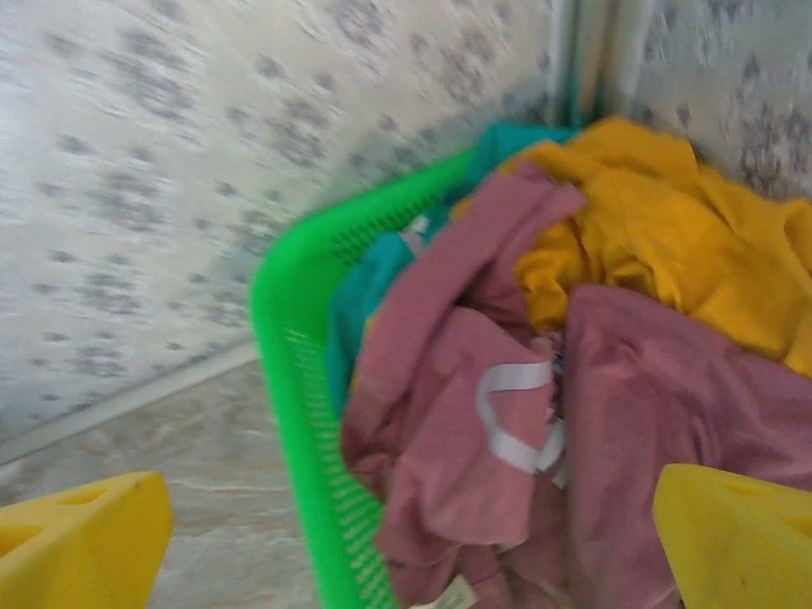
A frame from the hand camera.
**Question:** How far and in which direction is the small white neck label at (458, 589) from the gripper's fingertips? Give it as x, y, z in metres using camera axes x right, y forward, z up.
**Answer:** (0.026, 0.168, -0.115)

